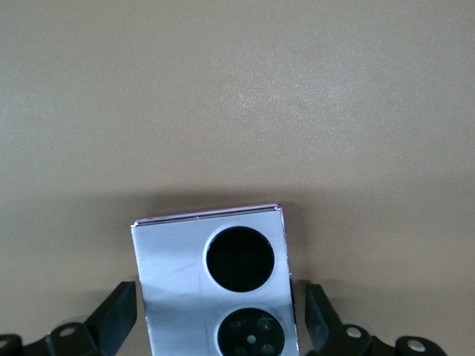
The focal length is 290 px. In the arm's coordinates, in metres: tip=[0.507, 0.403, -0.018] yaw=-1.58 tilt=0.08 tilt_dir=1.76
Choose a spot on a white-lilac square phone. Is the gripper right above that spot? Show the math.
White-lilac square phone: pixel (211, 275)
Where the gripper would land: (221, 289)
Error right in the image ≈ 0.001 m
Error up in the image ≈ 0.023 m
Image right, in the arm's axes = (cos(yaw), sin(yaw)) = (cos(-1.58), sin(-1.58)) = (-0.009, -1.000)
Image up, in the arm's axes = (-sin(yaw), cos(yaw)) = (1.000, -0.009)
Move = error right × image right + error up × image up = 0.001 × (-0.009, -1.000) + 0.023 × (1.000, -0.009) = (0.023, -0.001) m
New position = tip + move = (0.507, 0.403) + (0.023, -0.001) = (0.530, 0.402) m
Distance to move = √(0.023² + (-0.001)²) = 0.023 m
Lined up (within 0.02 m)? 0.023 ≥ 0.02, so no
